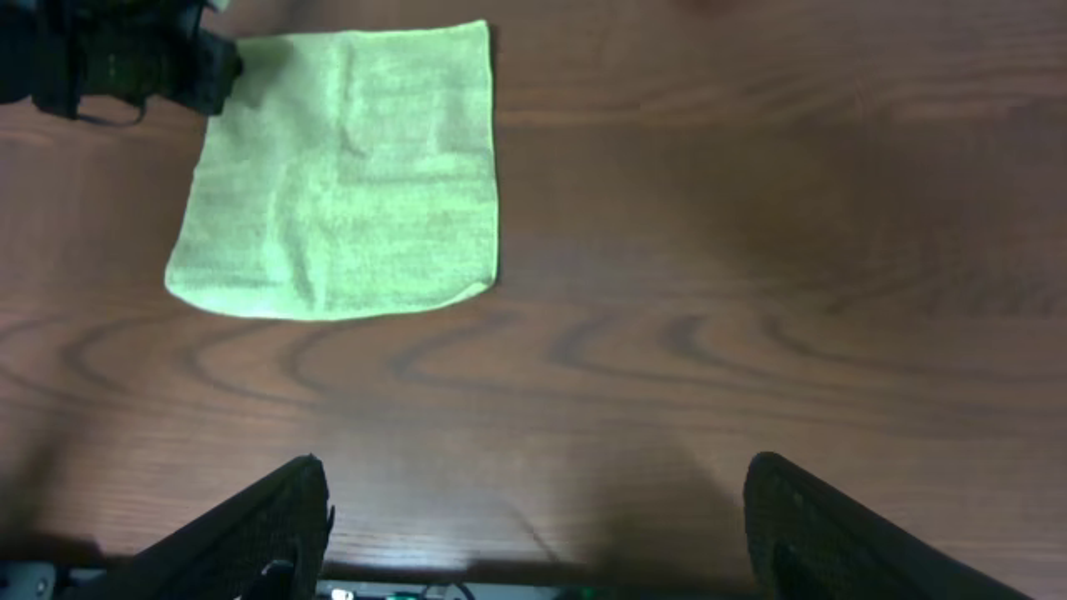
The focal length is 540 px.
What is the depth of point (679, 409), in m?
0.43
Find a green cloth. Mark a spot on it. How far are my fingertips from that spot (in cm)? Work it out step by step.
Where the fingertips would meet: at (527, 496), depth ≈ 9.5 cm
Green cloth: at (339, 227), depth ≈ 49.4 cm
Ahead = object depth - fingertip depth = 49.4 - 9.5 = 39.9 cm
Right of the fingertips ≈ -17.3 cm
Down from the fingertips ≈ -9.9 cm
Total distance = √(ahead² + right² + down²) = √(39.9² + (-17.3)² + (-9.9)²) = 44.6 cm
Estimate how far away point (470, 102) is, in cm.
51.6
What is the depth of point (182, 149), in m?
0.54
